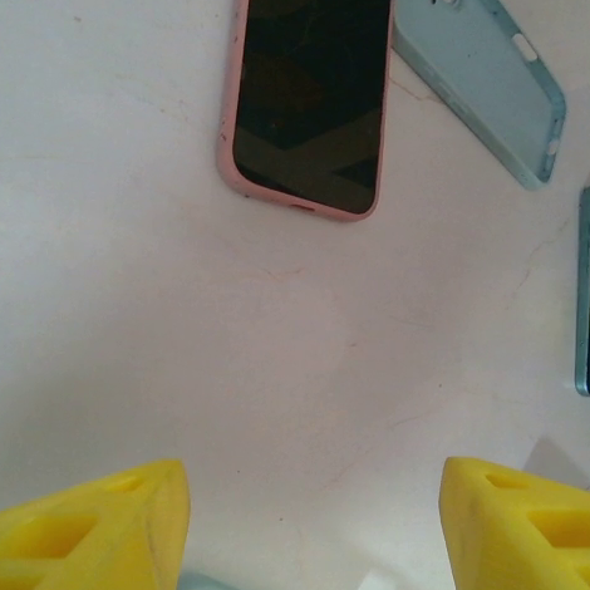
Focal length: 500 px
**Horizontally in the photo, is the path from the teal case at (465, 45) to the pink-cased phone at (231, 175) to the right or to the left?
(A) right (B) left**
(B) left

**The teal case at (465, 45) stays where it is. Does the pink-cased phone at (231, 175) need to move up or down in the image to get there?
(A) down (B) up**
(B) up

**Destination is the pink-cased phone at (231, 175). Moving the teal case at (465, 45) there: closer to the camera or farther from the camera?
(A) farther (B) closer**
(B) closer

